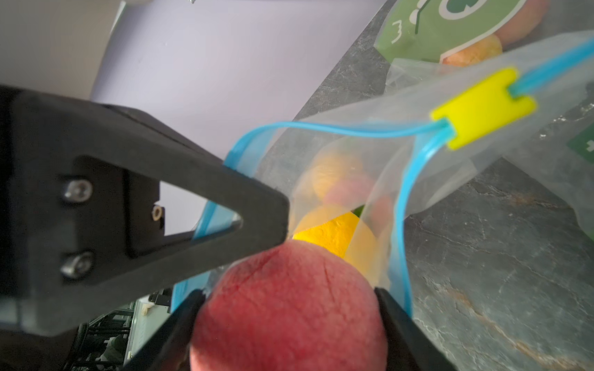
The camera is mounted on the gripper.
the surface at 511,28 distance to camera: 23 centimetres
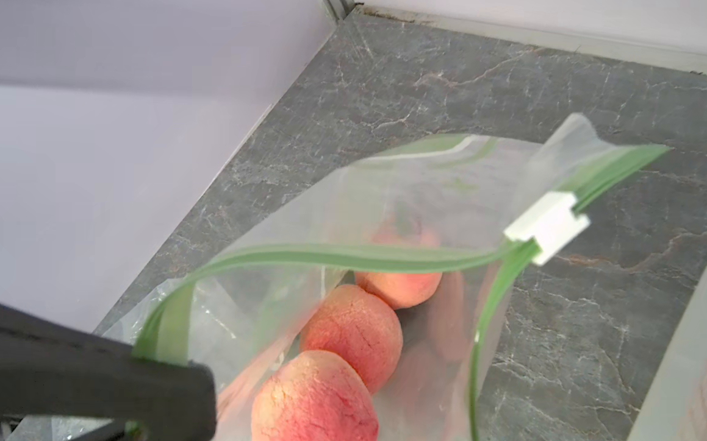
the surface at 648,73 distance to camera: 35 centimetres
